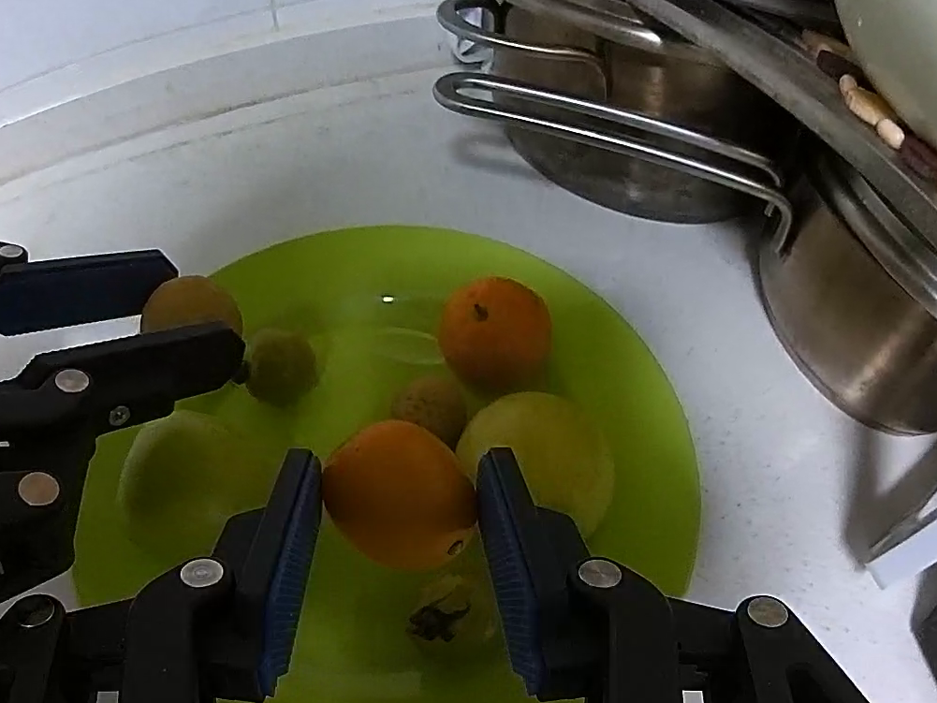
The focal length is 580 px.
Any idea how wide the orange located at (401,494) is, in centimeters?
3.2 cm
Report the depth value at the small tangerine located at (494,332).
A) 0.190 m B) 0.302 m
A) 0.190 m
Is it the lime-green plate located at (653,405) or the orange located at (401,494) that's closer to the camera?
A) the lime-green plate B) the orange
B) the orange
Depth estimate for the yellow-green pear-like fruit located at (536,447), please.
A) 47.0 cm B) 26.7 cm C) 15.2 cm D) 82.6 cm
C) 15.2 cm
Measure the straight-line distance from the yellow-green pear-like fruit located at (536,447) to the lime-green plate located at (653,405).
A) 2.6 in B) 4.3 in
A) 2.6 in
